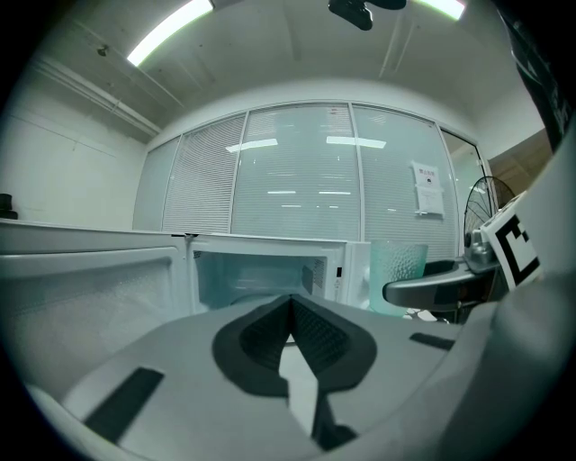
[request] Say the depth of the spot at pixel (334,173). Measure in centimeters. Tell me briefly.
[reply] The depth of the spot at pixel (334,173) is 100.6 centimetres.
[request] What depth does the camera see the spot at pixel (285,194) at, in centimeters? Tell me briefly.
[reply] The depth of the spot at pixel (285,194) is 106.2 centimetres.
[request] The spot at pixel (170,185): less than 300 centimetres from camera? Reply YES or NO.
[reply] YES
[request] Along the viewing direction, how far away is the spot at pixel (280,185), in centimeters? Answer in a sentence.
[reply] In camera coordinates, the spot at pixel (280,185) has a depth of 107.4 centimetres.
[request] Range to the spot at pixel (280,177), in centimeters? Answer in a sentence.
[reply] The camera depth at the spot at pixel (280,177) is 107.8 centimetres.
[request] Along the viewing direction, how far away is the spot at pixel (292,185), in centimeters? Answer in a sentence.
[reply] Measured from the camera, the spot at pixel (292,185) is 105.8 centimetres away.
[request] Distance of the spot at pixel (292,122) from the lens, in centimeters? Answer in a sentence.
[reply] Relative to the camera, the spot at pixel (292,122) sits at a depth of 109.9 centimetres.
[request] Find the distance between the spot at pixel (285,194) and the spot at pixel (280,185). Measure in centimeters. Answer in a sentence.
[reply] In the real scene, the spot at pixel (285,194) and the spot at pixel (280,185) are separated by 9.9 centimetres, point to point.
